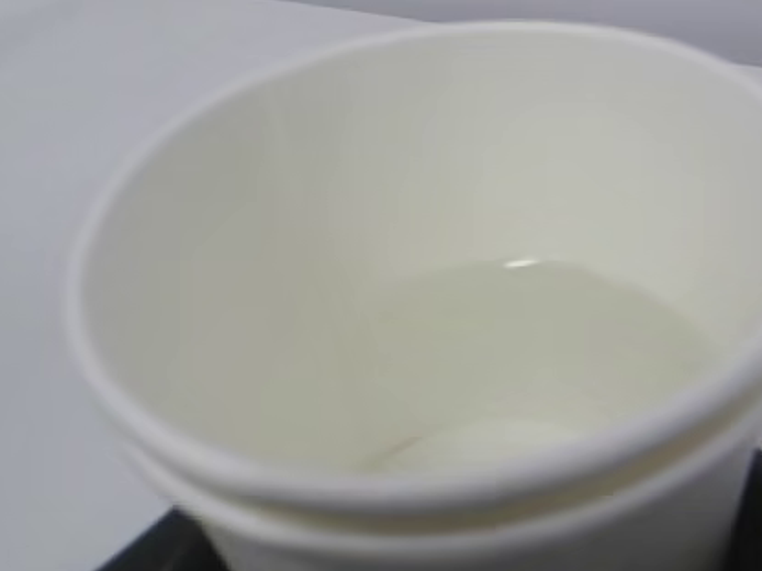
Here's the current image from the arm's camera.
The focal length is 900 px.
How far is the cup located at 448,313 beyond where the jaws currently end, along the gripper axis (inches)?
0.7 in
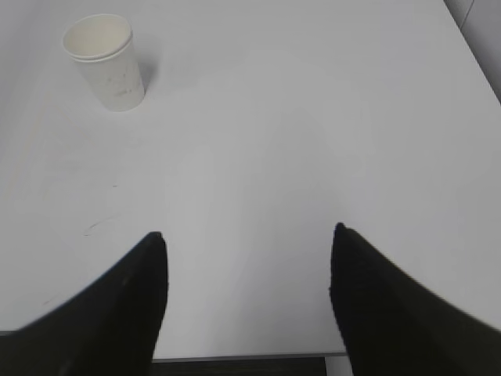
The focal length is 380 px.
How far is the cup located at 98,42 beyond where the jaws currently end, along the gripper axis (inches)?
14.7 in
